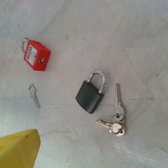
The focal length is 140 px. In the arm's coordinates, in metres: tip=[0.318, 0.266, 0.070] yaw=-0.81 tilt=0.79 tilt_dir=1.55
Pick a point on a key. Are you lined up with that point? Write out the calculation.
Key: pixel (34, 96)
Spot straight below the gripper: (138, 121)
Gap right in the image ≈ -0.204 m
Gap up in the image ≈ 0.024 m
Image right, in the arm's axes = (cos(yaw), sin(yaw)) = (cos(-0.81), sin(-0.81)) = (0.689, -0.724)
Image up, in the arm's axes = (-sin(yaw), cos(yaw)) = (0.724, 0.689)
Move = gap right · image right + gap up · image up = -0.204 · (0.689, -0.724) + 0.024 · (0.724, 0.689) = (-0.123, 0.164) m
Target = tip + move = (0.318, 0.266) + (-0.123, 0.164) = (0.195, 0.430) m
Distance to move = √((-0.123)² + 0.164²) = 0.205 m
Lined up (within 0.02 m)? 0.205 ≥ 0.02, so no
